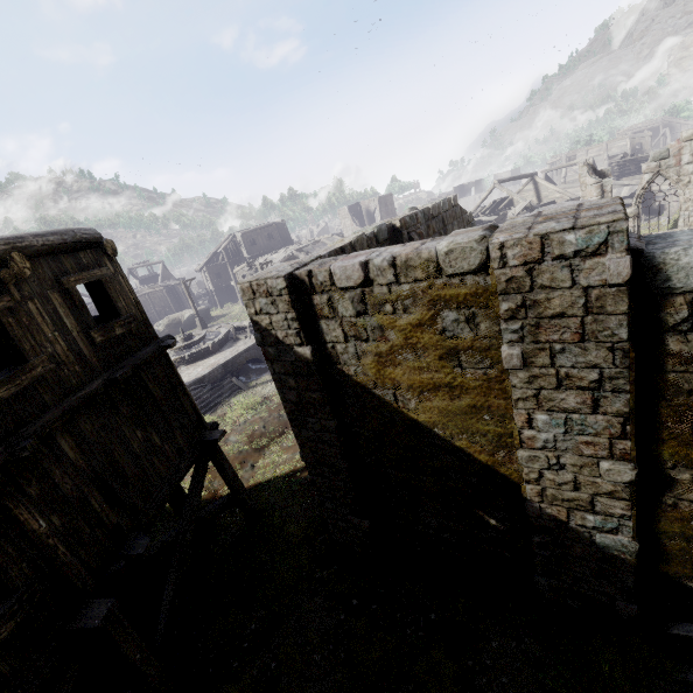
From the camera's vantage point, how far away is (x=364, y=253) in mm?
6183

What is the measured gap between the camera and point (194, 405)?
1015 cm

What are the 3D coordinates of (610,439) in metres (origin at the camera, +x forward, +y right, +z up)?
(4.75, 3.29, -1.16)

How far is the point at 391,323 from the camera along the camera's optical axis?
19.7ft

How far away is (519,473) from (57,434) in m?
7.78

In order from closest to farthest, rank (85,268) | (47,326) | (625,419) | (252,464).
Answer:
(625,419) < (47,326) < (85,268) < (252,464)

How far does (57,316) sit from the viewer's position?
6905 mm

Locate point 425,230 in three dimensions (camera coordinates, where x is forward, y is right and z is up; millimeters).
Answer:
(12159, 2551, 3772)

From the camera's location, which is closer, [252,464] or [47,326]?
[47,326]

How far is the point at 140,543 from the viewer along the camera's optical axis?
6939 mm

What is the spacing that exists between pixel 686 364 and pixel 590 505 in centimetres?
229

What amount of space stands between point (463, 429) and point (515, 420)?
1.03 m

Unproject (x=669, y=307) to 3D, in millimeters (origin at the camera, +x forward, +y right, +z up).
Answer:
(4134, 3494, 425)

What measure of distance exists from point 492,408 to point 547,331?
1.64 metres

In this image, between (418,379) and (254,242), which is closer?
(418,379)

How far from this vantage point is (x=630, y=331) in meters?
4.15

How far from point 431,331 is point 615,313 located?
227cm

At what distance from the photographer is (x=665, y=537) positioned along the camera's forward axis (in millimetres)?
5275

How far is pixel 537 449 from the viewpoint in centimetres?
533

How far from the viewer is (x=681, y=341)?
4212 mm

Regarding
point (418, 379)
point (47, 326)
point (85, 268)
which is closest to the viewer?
point (418, 379)

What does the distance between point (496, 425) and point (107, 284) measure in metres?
8.38

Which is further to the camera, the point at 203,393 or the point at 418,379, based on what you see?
the point at 203,393
